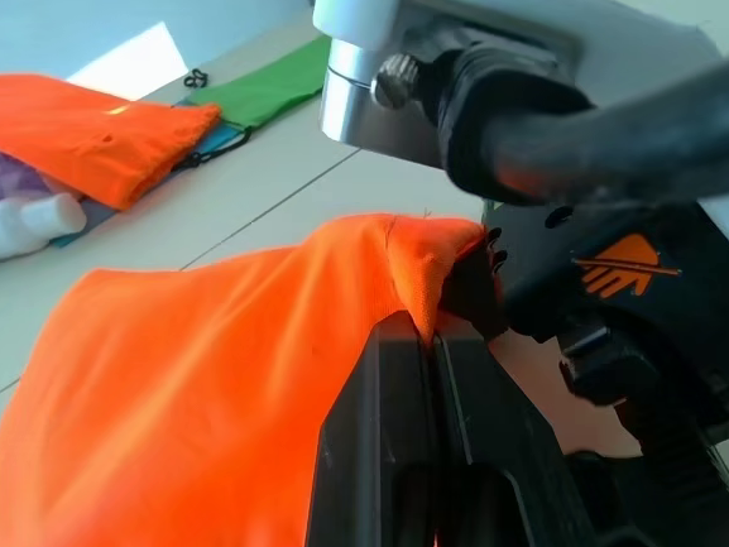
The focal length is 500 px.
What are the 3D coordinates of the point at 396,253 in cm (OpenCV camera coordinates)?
(0.7, -0.4, 10.7)

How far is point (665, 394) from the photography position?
0.267ft

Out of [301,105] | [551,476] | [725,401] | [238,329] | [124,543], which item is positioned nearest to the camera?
[551,476]

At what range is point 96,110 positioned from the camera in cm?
40.4

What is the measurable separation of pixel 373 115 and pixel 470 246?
4.2 cm

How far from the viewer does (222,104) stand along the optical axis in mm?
448

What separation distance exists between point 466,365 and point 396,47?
0.047 metres

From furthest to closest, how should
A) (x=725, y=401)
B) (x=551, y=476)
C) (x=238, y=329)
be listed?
(x=238, y=329)
(x=725, y=401)
(x=551, y=476)

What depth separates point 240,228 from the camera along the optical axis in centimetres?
28.6

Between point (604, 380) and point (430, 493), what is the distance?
3.8cm

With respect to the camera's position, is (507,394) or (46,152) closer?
(507,394)

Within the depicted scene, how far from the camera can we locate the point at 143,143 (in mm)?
362

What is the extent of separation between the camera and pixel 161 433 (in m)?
0.133

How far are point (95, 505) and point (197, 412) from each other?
37mm

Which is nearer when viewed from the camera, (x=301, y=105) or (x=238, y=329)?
(x=238, y=329)

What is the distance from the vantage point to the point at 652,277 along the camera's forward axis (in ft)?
0.251

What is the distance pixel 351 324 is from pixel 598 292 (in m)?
0.059

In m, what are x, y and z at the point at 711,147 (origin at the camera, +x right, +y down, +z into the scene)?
(0.030, -0.011, 0.043)

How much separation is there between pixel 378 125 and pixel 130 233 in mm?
290

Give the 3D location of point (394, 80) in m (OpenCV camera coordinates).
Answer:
(0.004, -0.026, 0.067)

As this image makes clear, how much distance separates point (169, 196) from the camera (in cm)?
35.0

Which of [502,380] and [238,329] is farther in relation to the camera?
[238,329]

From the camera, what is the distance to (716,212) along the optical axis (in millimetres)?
69
